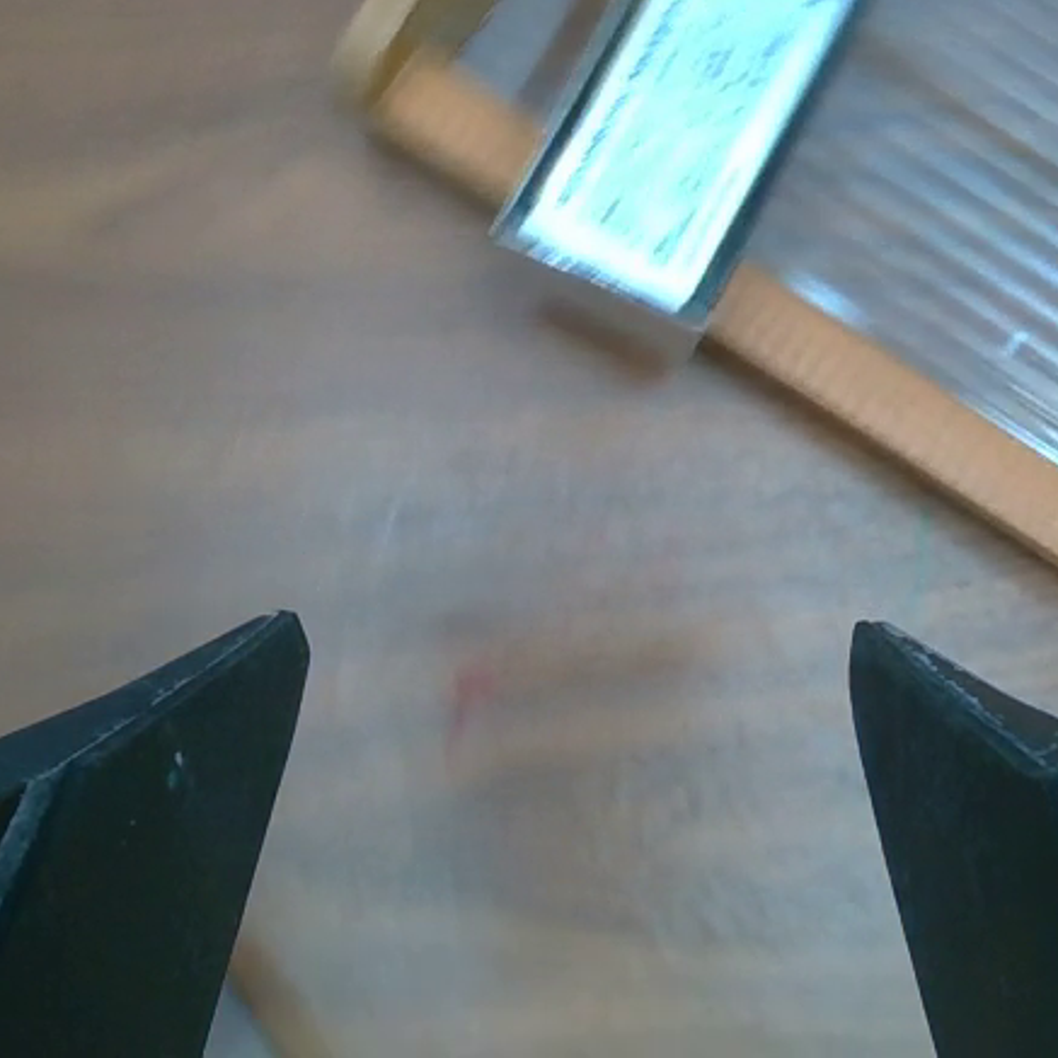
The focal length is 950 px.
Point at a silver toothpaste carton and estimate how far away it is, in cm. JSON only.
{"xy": [696, 78], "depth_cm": 19.5}
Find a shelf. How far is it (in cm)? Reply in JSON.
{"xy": [998, 453], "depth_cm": 23.4}
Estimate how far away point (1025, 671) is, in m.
0.254
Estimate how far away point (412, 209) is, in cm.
25.6
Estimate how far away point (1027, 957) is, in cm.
8.5
